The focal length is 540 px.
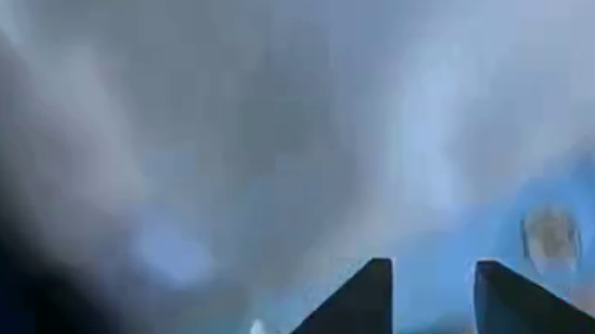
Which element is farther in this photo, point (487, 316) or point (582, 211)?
point (582, 211)

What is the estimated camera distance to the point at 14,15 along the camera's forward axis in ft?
0.668

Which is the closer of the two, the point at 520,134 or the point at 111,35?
the point at 520,134

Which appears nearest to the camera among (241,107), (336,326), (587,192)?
(336,326)

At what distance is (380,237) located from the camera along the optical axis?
17.7 cm

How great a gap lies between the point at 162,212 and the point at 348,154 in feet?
0.236

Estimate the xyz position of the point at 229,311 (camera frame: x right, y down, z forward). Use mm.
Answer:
(-24, 53, 203)

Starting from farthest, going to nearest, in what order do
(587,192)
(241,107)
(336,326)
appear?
(241,107) > (587,192) > (336,326)

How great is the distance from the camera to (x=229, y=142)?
190 millimetres

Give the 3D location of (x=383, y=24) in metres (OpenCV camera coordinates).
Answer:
(0.027, -0.044, 0.166)

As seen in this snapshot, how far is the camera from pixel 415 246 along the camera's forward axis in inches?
6.82

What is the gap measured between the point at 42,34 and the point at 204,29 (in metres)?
0.058

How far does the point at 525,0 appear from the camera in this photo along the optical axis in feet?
0.489

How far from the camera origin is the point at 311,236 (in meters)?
0.186

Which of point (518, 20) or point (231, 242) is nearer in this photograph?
point (518, 20)

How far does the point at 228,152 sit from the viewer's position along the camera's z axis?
0.191m

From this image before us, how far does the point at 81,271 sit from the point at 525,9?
7.21 inches

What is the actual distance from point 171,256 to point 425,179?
3.85 inches

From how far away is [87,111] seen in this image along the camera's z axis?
0.204 meters

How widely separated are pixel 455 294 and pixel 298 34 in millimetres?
99

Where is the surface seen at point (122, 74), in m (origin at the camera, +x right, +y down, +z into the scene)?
(-0.058, -0.031, 0.198)

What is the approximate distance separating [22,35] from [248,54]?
8.1 cm

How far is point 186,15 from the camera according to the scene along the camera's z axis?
188 mm
